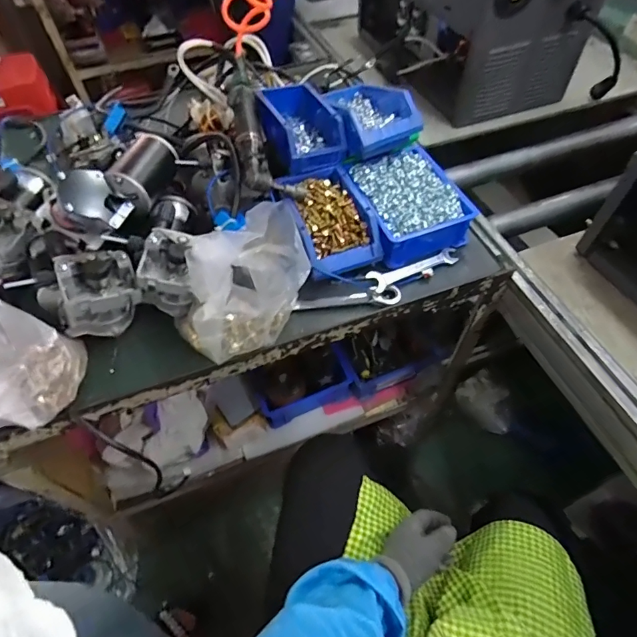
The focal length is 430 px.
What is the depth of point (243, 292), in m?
0.495
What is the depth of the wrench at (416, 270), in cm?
66.0
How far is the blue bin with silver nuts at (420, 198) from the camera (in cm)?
70.7
